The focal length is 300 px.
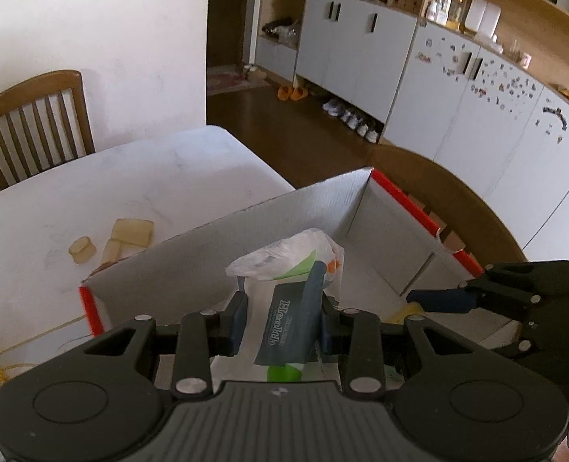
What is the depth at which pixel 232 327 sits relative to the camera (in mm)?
105

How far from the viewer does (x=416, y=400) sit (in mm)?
52

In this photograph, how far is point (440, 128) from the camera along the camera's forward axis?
1547 mm

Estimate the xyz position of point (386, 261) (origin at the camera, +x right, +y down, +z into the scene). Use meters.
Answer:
(0.113, 0.034, 0.317)

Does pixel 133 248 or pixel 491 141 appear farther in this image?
pixel 491 141

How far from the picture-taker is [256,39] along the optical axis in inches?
97.97

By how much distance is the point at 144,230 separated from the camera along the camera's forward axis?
1.041ft

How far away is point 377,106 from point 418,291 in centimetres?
195.9

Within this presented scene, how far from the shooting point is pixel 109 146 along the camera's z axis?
1.047m

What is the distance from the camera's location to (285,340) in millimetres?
124

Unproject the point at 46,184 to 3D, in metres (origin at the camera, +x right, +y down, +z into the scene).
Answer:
(-0.378, -0.073, 0.356)

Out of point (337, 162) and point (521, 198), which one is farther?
point (337, 162)

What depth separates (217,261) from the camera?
239mm

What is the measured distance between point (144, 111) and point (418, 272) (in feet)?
3.874

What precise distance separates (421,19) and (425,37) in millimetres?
122

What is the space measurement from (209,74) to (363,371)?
2.968m

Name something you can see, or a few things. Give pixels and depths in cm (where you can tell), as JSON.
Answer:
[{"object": "dark packet", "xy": [290, 320], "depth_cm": 12.8}, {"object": "wooden chair", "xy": [32, 122]}, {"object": "clear plastic bag", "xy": [282, 261]}, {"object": "open white box", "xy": [310, 217], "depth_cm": 28.4}, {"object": "white table", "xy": [163, 170], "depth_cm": 40.9}]
